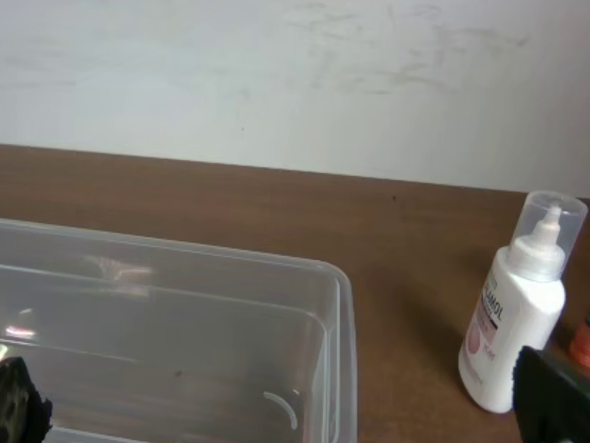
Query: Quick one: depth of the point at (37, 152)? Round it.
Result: 61 centimetres
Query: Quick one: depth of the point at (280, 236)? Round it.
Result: 48 centimetres
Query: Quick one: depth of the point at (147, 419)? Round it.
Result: 28 centimetres
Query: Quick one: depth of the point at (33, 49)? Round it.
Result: 57 centimetres
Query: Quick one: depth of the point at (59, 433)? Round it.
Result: 16 centimetres
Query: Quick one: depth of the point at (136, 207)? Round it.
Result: 50 centimetres
